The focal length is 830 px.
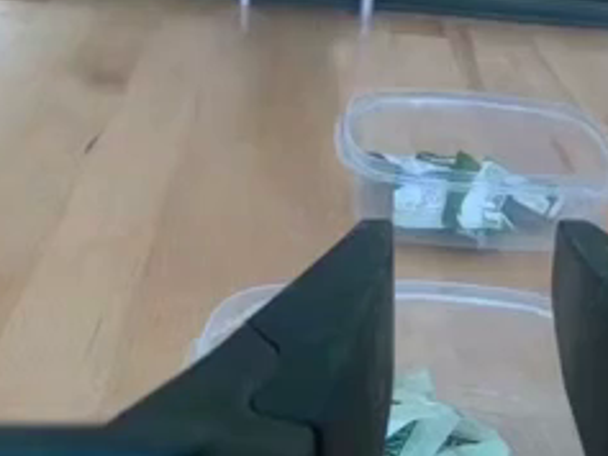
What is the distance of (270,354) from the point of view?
71mm

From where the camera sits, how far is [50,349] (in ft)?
1.144

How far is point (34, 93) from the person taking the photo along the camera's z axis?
0.545 metres

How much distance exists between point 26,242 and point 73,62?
0.713 ft

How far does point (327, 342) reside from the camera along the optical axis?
7.3cm

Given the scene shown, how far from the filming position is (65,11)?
670 mm

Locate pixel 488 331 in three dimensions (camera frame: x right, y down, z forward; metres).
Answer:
(0.083, 0.046, 0.373)

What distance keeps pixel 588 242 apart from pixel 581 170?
1.346 feet

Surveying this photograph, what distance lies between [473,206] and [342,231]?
0.068 m

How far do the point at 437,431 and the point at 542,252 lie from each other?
0.160 metres

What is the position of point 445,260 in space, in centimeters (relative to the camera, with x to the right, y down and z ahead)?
(7.1, 1.6, 41.6)

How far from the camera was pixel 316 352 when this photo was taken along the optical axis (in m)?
0.071

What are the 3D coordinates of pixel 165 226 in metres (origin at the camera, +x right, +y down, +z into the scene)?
(-0.067, -0.002, 0.427)

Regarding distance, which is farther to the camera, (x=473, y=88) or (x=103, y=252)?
(x=473, y=88)

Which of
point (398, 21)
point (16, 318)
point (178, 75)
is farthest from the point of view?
point (398, 21)

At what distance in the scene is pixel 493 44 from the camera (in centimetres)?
68.4

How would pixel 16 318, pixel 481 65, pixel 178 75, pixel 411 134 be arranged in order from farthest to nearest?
pixel 481 65 → pixel 178 75 → pixel 411 134 → pixel 16 318

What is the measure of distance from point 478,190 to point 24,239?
217 millimetres

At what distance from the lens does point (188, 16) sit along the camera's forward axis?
0.687 meters

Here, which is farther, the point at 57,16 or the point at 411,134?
the point at 57,16

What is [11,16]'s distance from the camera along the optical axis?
656mm

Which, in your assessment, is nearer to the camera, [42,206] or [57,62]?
[42,206]

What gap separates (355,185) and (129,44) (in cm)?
27.2
